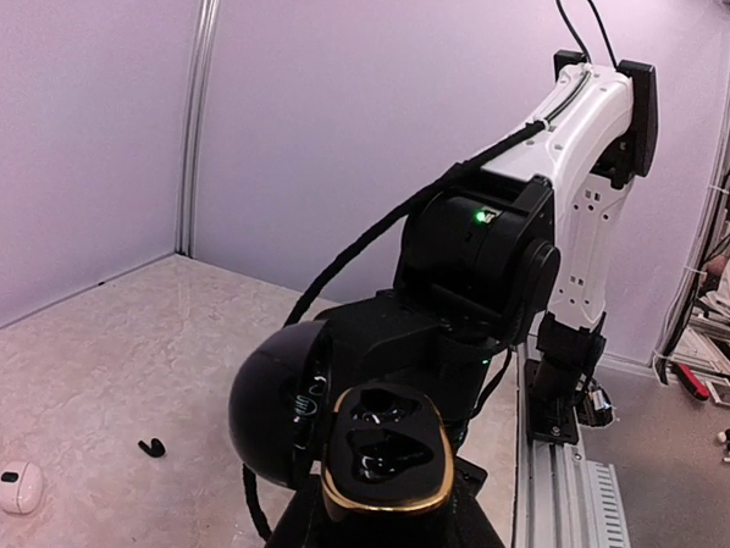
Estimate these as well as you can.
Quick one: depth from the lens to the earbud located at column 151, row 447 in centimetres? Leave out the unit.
36.2
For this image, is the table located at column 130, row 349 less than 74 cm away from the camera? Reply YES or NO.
YES.
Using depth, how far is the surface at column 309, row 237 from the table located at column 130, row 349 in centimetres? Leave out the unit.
42.2
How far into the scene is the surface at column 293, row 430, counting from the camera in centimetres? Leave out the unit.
8.3
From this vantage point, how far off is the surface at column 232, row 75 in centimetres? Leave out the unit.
78.9
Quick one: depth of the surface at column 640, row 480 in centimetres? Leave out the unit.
40.8
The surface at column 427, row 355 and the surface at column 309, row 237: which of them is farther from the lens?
surface at column 309, row 237
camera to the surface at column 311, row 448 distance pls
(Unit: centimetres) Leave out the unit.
8.4
